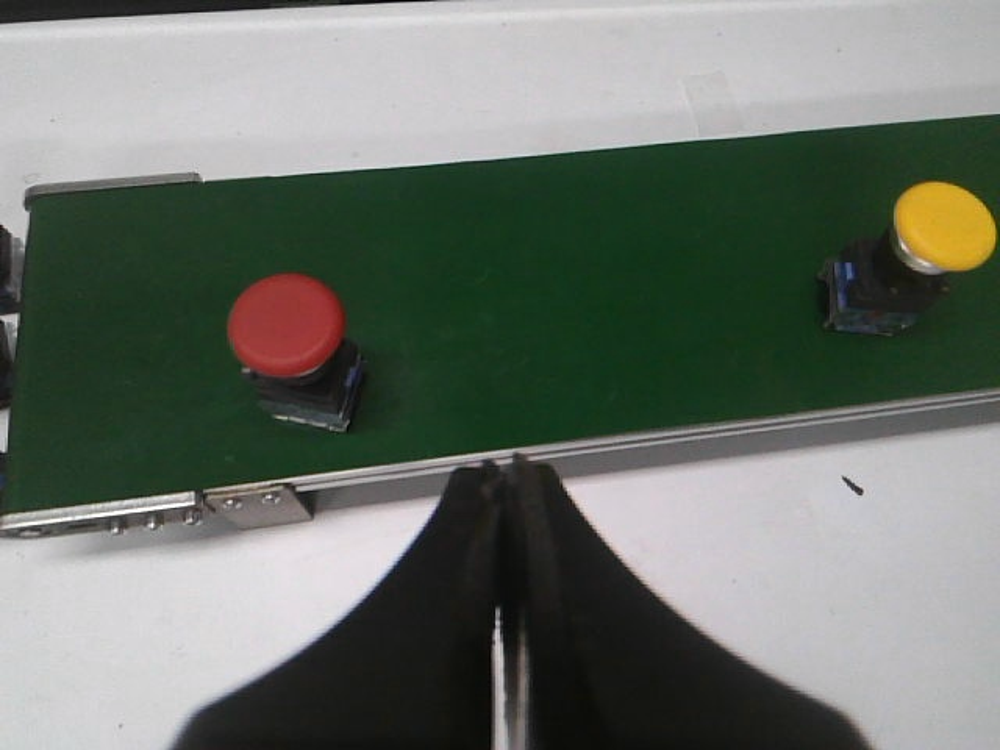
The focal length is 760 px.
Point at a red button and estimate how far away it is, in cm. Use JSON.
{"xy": [286, 319], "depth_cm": 27.4}
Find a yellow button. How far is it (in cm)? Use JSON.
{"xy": [946, 225], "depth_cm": 29.5}
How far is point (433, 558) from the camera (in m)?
0.09
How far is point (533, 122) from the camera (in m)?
0.47
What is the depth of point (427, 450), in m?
0.32
